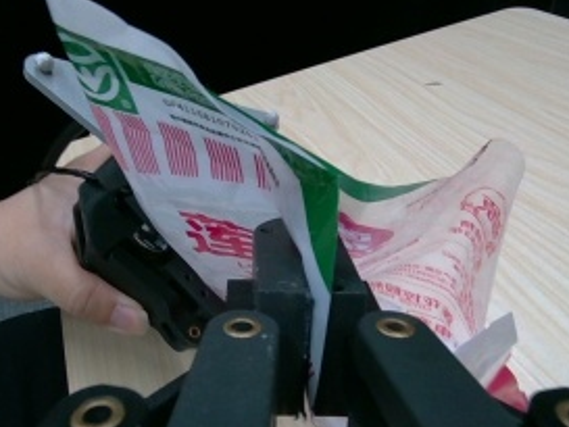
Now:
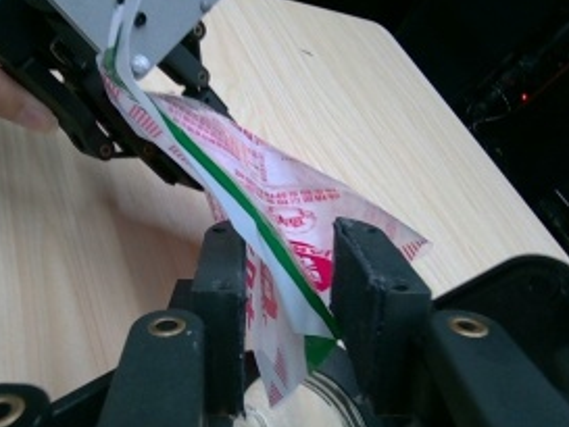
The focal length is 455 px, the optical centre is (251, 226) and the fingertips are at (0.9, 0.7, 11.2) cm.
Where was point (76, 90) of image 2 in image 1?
[160, 272]
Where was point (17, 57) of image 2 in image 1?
[105, 246]
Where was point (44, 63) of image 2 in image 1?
[130, 250]
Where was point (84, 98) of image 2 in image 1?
[169, 281]
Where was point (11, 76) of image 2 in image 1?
[103, 277]
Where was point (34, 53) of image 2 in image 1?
[121, 242]
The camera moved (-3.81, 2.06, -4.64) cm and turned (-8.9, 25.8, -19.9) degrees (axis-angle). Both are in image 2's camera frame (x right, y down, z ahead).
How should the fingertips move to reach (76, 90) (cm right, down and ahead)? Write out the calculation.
Match in image 1: (160, 272)
Lens distortion: small
Without the rotation = (160, 272) rotated by (8.9, -25.8, 19.9) degrees = (-89, 120)
Shift in x = -89 − 76 = -165 px
Pixels from centre = -89 − 251 = -340 px
Depth = (focal length × move right − pixels from centre × move ahead) / shift = (455 × (-3.81) − (-340) × (-4.64)) / (-165) = (-1733.55 − 1577.6) / (-165) = -3311.15 / (-165) = 20.1 cm
Right of the camera = (x − centre x) × depth / focal length = (76 − 251) × 20.1 / 455 = -7.7 cm
Down from the camera = (y − centre y) × depth / focal length = (90 − 226) × 20.1 / 455 = -6.0 cm
From the fingertips = (right, down, depth) − fingertips = (-7.7, -6.0, 20.1) − (0.9, 0.7, 11.2) = (-8.6, -6.7, 8.9) cm
If I closed now, would that point be between the fingertips? no
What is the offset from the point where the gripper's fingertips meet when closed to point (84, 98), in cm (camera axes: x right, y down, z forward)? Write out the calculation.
Match in image 1: (169, 281)
Lens distortion: small
Without the rotation = (169, 281) rotated by (8.9, -25.8, 19.9) degrees = (-80, 135)
Shift in x = -80 − 84 = -164 px
Pixels from centre = -80 − 251 = -331 px
Depth = (focal length × move right − pixels from centre × move ahead) / shift = (455 × (-3.81) − (-331) × (-4.64)) / (-164) = (-1733.55 − 1535.84) / (-164) = -3269.39 / (-164) = 19.9 cm
Right of the camera = (x − centre x) × depth / focal length = (84 − 251) × 19.9 / 455 = -7.3 cm
Down from the camera = (y − centre y) × depth / focal length = (98 − 226) × 19.9 / 455 = -5.6 cm
From the fingertips = (right, down, depth) − fingertips = (-7.3, -5.6, 19.9) − (0.9, 0.7, 11.2) = (-8.2, -6.3, 8.7) cm
If I closed now, would that point be between the fingertips? no
